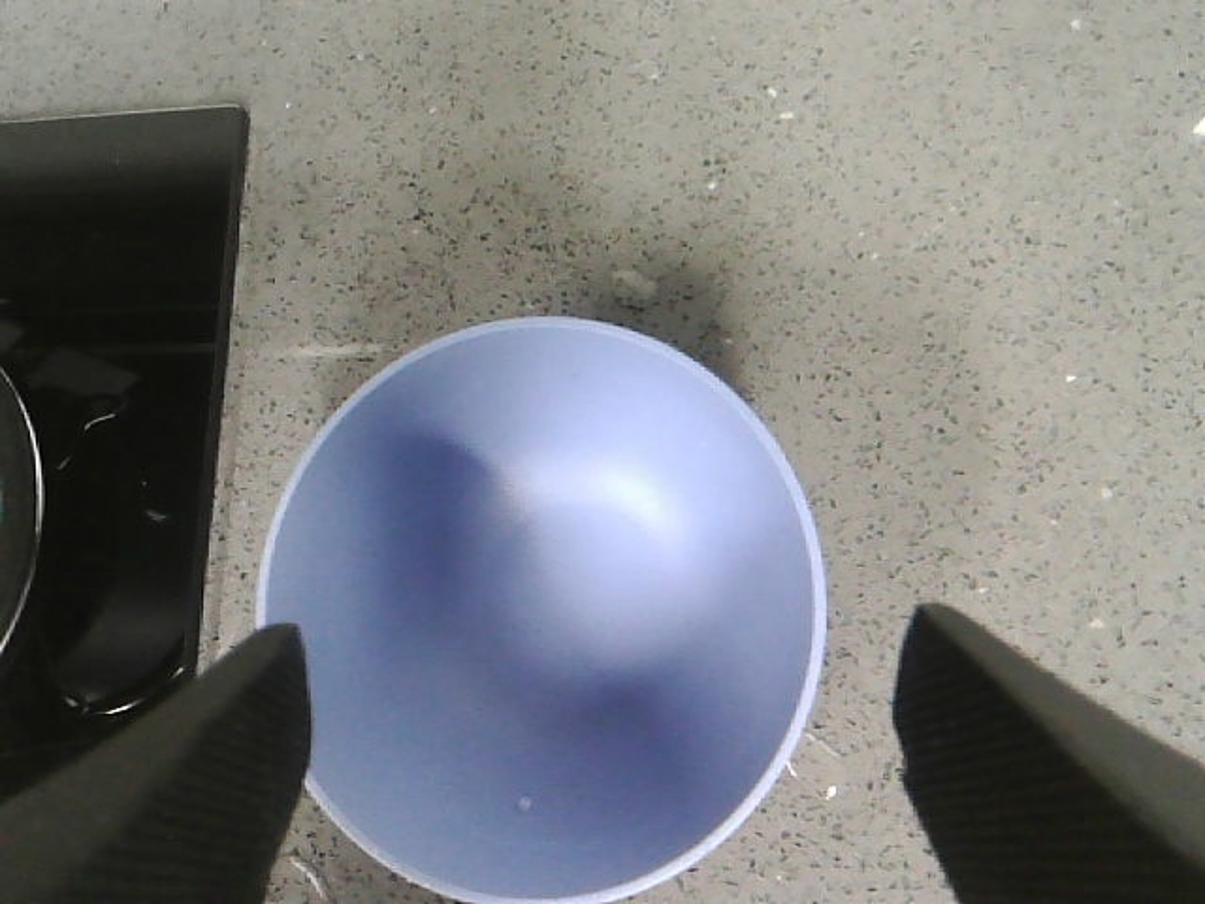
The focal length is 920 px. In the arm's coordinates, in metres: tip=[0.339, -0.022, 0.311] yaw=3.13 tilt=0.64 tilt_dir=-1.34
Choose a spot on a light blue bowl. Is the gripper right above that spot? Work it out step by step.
Light blue bowl: pixel (541, 564)
Spot straight below the gripper: (710, 678)
Error right in the picture ≈ -0.055 m
Error up in the picture ≈ 0.038 m
Picture right, in the arm's axes = (cos(yaw), sin(yaw)) = (cos(3.13), sin(3.13)) = (-1.000, 0.012)
Picture up, in the arm's axes = (-sin(yaw), cos(yaw)) = (-0.012, -1.000)
Move = error right × picture right + error up × picture up = -0.055 × (-1.000, 0.012) + 0.038 × (-0.012, -1.000) = (0.055, -0.039) m
Goal = tip + move = (0.339, -0.022) + (0.055, -0.039) = (0.394, -0.061) m
Distance to move = √(0.055² + (-0.039)²) = 0.067 m
Lined up (within 0.02 m)? 0.067 ≥ 0.02, so no
